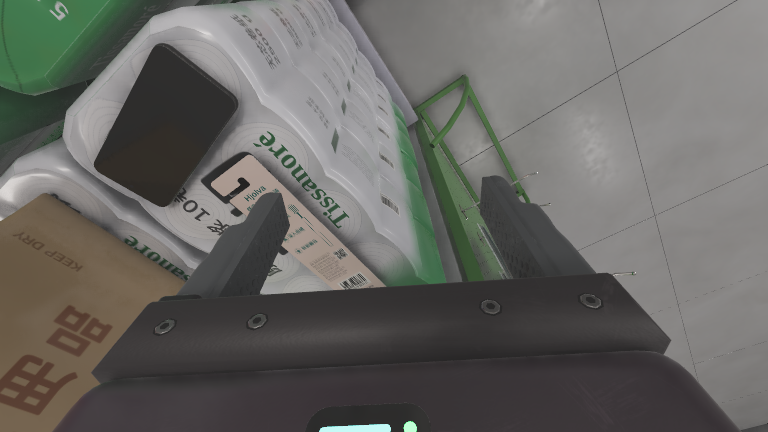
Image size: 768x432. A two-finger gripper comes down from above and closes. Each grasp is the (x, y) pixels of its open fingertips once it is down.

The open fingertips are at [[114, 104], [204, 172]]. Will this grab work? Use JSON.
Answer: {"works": true}

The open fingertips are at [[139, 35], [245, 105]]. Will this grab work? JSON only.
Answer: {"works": false, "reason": "off_balance"}

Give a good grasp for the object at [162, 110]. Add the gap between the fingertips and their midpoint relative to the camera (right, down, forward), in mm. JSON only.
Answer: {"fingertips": [[115, 99], [212, 164]], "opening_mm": 90, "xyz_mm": [-202, -76, 305]}

